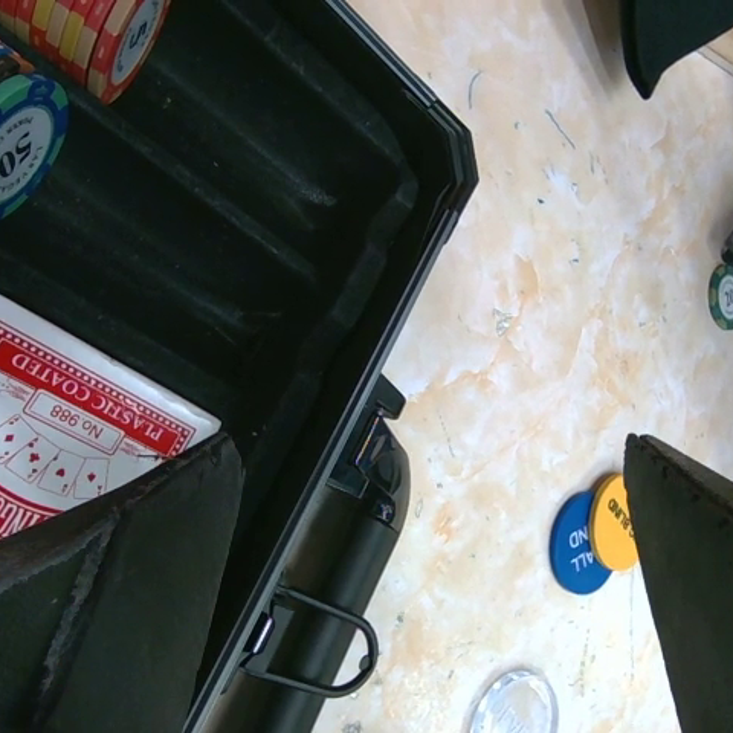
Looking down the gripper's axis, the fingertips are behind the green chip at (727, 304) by 21 centimetres.
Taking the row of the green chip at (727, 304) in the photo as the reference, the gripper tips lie below it.
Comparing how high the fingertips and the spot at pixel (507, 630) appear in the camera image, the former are higher.
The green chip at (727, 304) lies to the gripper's right.
